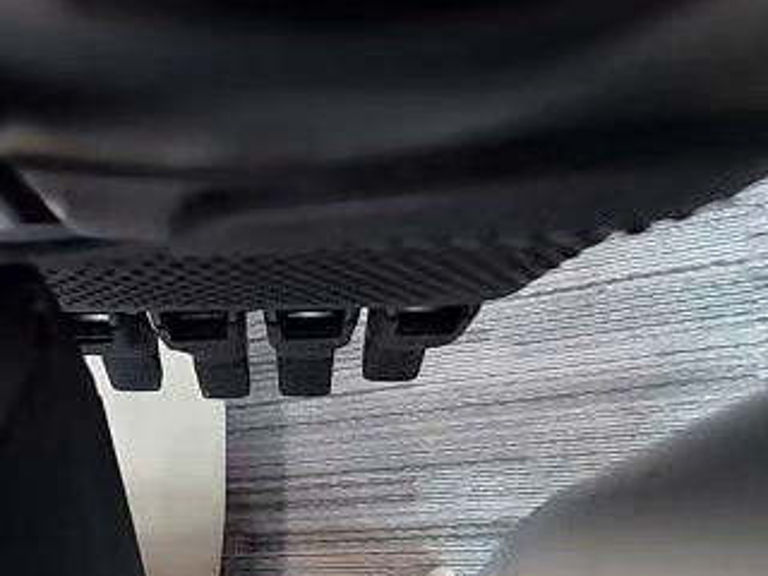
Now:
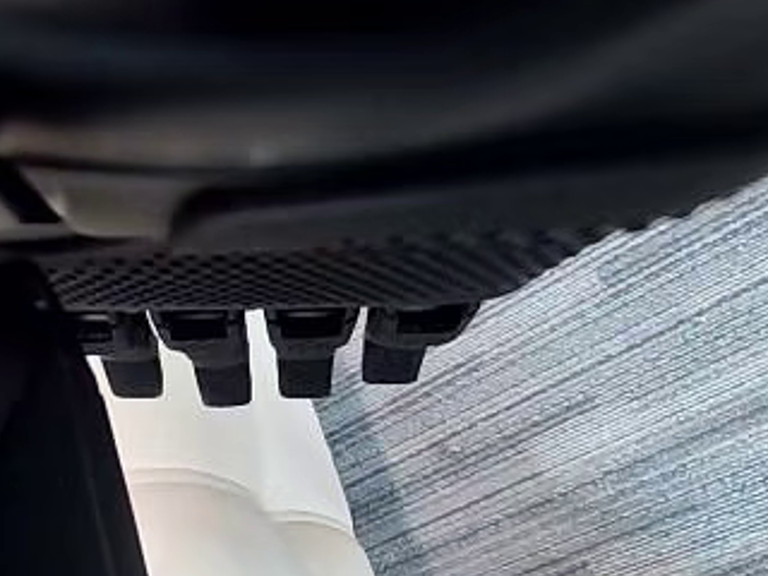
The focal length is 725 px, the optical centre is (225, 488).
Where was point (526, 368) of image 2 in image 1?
hidden
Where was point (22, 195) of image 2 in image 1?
on the gripper
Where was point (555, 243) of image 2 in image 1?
on the gripper
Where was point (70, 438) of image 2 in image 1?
on the gripper
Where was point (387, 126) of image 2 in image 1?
on the gripper
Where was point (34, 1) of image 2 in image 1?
on the gripper
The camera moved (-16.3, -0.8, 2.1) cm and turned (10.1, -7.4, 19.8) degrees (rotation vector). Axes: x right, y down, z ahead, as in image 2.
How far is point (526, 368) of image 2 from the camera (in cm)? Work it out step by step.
Same point in image 1: hidden, so can't triangulate
Depth by eye: about 65.0 cm
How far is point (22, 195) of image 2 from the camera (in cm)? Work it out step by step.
Same point in image 1: it moves with the camera, so can't triangulate
Depth by eye: about 5.2 cm
